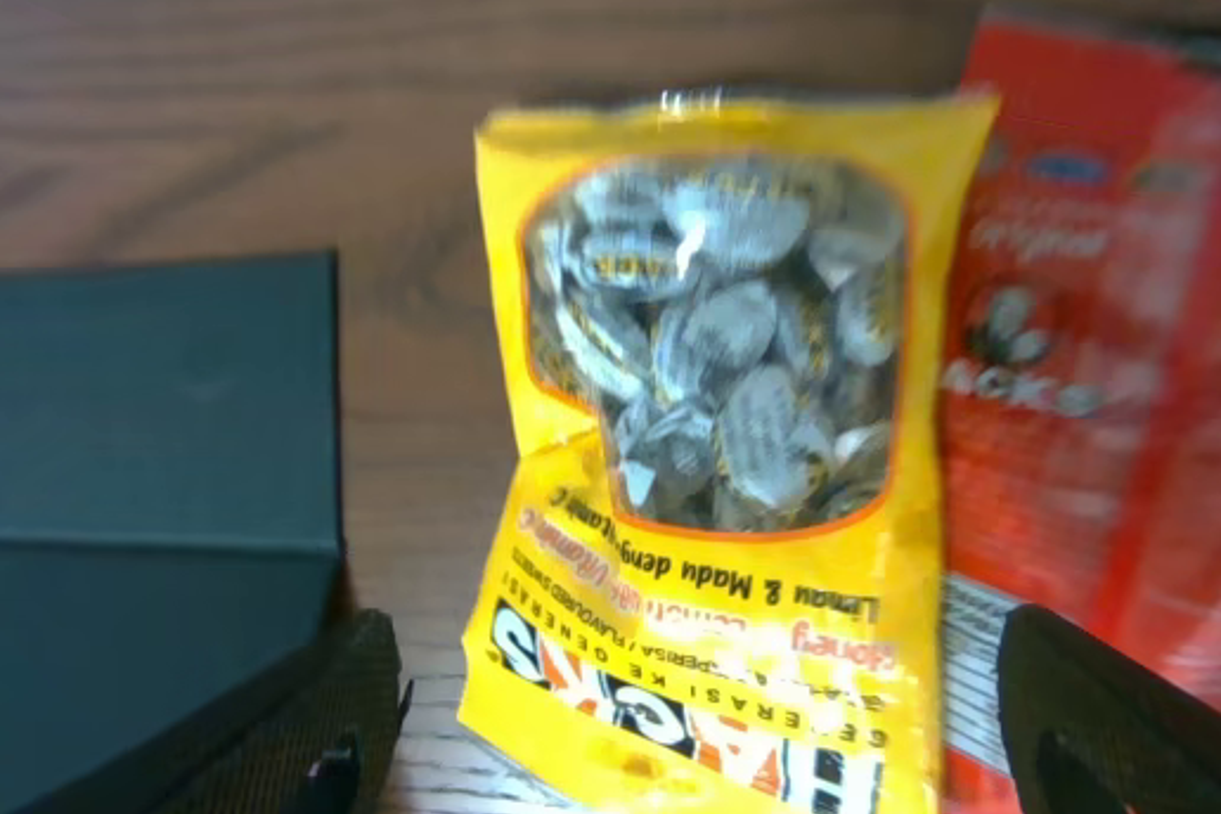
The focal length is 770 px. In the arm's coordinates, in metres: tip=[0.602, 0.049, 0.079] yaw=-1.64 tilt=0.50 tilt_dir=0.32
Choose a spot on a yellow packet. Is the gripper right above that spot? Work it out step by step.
Yellow packet: pixel (703, 628)
Spot straight below the gripper: (738, 588)
Gap right in the picture ≈ -0.006 m
Gap up in the picture ≈ -0.007 m
Picture right, in the arm's axes = (cos(yaw), sin(yaw)) = (cos(-1.64), sin(-1.64)) = (-0.069, -0.998)
Picture up, in the arm's axes = (-sin(yaw), cos(yaw)) = (0.998, -0.069)
Move = gap right × picture right + gap up × picture up = -0.006 × (-0.069, -0.998) + (-0.007) × (0.998, -0.069) = (-0.007, 0.006) m
Goal = tip + move = (0.602, 0.049) + (-0.007, 0.006) = (0.595, 0.055) m
Distance to move = √((-0.007)² + 0.006²) = 0.009 m
Lined up (within 0.02 m)? 0.009 < 0.02, so yes
